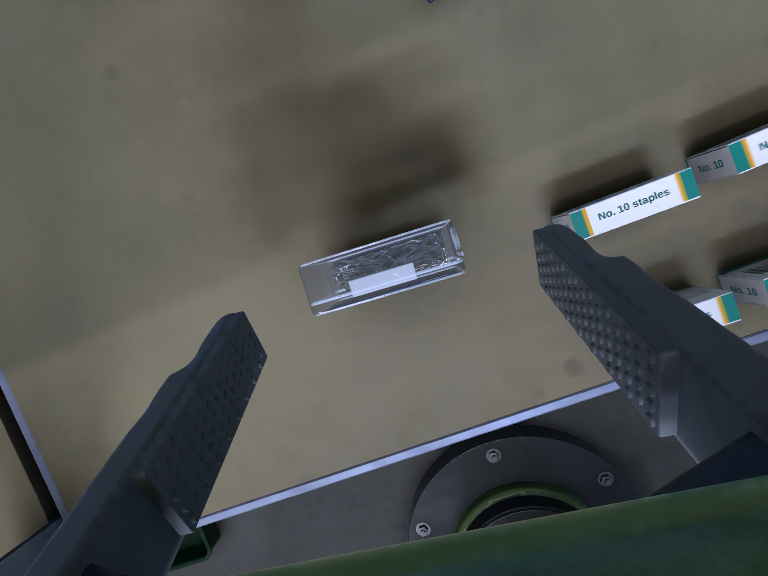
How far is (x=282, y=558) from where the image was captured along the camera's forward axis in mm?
802

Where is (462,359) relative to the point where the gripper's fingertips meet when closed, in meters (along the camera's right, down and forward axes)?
(0.040, 0.035, 0.073)

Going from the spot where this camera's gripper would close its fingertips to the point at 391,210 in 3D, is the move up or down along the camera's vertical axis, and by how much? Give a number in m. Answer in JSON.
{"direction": "up", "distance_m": 0.045}

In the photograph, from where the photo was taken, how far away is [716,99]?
194 millimetres

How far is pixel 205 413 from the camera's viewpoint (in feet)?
0.366

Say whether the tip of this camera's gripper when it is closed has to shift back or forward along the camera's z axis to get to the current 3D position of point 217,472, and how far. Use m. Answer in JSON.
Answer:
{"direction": "back", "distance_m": 0.036}

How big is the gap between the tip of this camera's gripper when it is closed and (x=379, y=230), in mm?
79

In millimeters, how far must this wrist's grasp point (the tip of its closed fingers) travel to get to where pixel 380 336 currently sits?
80

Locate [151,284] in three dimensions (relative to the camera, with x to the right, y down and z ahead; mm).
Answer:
(-134, -2, 234)

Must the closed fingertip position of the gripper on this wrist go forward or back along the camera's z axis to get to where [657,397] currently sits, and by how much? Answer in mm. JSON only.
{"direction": "back", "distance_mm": 68}

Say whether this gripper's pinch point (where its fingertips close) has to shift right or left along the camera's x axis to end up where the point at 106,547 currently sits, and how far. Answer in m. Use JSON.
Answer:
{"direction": "left", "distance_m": 0.055}

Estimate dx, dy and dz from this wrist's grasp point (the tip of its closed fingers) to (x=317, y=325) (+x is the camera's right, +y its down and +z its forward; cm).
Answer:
(-3.9, 1.7, 8.0)

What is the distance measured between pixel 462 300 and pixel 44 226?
246mm

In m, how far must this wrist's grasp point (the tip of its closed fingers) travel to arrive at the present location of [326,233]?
0.088

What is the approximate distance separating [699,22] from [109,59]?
11.89 inches

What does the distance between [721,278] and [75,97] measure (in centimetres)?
35.6

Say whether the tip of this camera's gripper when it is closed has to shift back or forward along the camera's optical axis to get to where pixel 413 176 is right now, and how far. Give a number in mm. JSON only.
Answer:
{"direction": "forward", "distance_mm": 66}

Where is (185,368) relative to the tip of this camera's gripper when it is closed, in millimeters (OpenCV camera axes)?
(-61, 20, -26)

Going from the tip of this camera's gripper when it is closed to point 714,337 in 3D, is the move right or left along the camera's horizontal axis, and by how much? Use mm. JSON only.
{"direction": "right", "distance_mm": 56}

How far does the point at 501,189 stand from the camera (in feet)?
0.684
